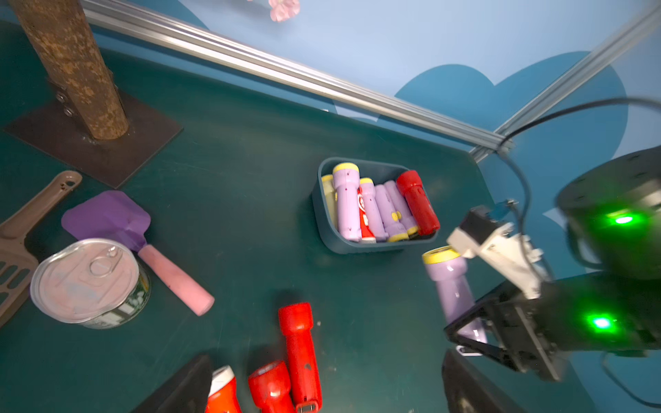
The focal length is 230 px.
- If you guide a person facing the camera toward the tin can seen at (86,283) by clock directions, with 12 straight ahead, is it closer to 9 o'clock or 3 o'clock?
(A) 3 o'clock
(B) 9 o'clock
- (A)
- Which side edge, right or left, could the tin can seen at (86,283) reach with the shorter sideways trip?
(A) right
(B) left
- (B)
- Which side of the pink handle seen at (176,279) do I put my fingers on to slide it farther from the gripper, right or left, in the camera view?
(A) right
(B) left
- (A)
